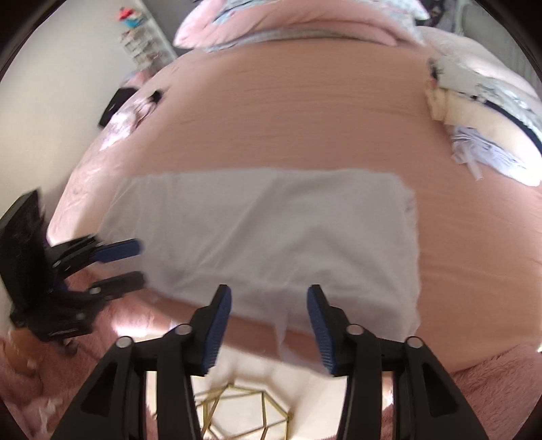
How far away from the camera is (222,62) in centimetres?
48.8

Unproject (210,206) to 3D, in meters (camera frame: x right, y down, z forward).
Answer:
(-0.065, -0.030, 0.214)

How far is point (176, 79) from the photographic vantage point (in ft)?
1.823

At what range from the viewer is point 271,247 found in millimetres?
173

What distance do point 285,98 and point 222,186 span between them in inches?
7.72

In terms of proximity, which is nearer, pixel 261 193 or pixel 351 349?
pixel 351 349

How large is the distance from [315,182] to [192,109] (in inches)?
14.05

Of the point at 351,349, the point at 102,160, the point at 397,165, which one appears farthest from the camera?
the point at 102,160

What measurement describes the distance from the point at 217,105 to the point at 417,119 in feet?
1.140

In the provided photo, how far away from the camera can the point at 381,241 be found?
14.1cm

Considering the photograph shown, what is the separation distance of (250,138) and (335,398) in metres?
0.672

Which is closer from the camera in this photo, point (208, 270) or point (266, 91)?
point (208, 270)

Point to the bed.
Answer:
(474, 271)

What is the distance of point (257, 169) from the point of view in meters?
0.218

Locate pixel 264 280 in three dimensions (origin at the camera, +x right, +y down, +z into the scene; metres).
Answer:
(-0.006, 0.037, 0.163)

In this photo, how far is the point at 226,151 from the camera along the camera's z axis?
0.264 m

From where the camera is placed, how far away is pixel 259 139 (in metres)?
0.255

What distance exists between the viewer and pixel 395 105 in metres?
0.222
